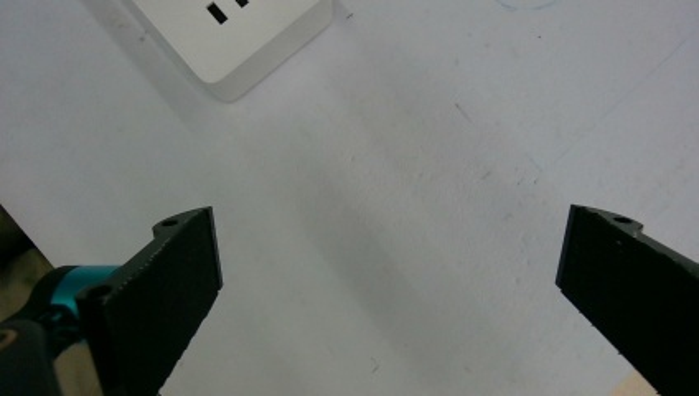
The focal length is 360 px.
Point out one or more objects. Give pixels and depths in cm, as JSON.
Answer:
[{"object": "strip", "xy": [238, 38], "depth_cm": 18.3}]

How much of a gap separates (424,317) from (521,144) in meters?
0.12

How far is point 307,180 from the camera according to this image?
0.21m

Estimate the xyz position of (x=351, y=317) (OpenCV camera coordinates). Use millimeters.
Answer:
(2, 68, 204)

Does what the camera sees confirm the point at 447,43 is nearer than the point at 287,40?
No

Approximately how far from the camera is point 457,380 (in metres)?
0.20

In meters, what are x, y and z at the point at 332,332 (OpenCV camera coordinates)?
(-0.010, 0.077, 0.203)

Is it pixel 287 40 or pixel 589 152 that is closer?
pixel 287 40

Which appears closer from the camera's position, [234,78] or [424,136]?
[234,78]

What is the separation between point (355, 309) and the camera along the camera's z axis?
0.20 m

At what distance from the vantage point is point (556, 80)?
0.712 feet

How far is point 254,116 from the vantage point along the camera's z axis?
0.686 feet

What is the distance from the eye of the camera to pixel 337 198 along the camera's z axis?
0.682 feet

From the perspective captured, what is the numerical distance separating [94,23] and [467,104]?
22.5cm

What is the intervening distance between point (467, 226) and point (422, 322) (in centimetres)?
6.1

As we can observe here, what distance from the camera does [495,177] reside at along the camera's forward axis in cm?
21.2

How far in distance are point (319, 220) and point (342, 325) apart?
61mm

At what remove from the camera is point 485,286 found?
0.21 metres
